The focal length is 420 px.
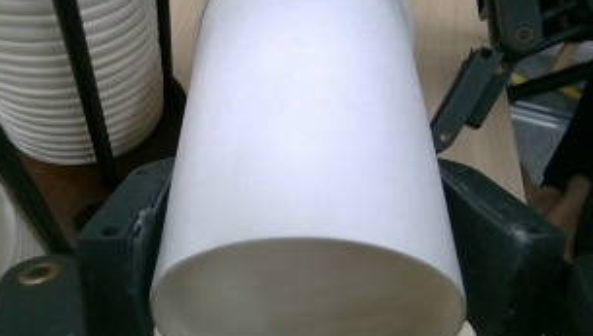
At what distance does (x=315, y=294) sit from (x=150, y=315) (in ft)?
0.10

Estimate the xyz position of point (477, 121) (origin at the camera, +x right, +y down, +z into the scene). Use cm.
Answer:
(5.5, -1.4, 13.5)

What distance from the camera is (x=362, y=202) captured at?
0.06 m

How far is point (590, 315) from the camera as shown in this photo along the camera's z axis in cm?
5.7

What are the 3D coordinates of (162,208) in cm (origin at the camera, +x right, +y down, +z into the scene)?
(-2.6, 0.8, 7.8)

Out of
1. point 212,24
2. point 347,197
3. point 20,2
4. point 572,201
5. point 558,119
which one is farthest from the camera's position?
point 558,119

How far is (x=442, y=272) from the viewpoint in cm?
6.5

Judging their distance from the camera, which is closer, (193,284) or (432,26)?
(193,284)

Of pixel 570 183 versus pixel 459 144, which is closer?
pixel 459 144

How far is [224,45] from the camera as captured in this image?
0.09 m

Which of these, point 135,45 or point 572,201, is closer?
point 135,45

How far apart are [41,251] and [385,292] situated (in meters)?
0.12

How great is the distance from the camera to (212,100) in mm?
79

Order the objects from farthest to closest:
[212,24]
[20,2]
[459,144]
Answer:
[459,144] → [20,2] → [212,24]

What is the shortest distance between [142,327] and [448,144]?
4.01 inches

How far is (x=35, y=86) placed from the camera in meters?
0.14

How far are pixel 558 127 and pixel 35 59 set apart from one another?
1451mm

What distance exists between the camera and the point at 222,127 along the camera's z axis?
0.07 metres

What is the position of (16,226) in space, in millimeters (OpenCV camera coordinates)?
(-81, 17, 115)

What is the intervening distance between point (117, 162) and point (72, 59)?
6.9 cm

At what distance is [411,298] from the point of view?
72mm

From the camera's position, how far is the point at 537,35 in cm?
12.7

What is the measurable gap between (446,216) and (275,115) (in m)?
0.03
